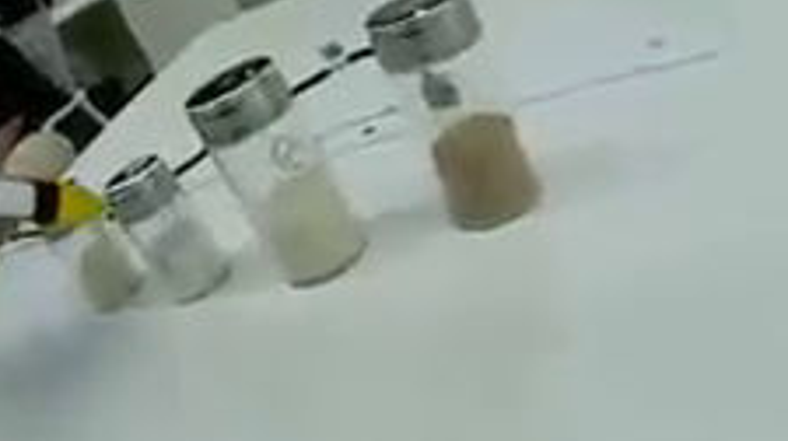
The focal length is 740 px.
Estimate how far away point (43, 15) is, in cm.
216.9
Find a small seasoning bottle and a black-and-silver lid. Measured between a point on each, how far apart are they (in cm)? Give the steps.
Small seasoning bottle: pixel (152, 204), depth ≈ 41.3 cm
Black-and-silver lid: pixel (422, 29), depth ≈ 33.6 cm
Difference across the image ≈ 18.2 cm
Depth difference = 41.3 - 33.6 = 7.7 cm
Total distance = √(difference across the image² + depth difference²) = √(18.2² + 7.7²) = 19.8 cm
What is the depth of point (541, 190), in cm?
40.1
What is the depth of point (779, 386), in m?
0.245
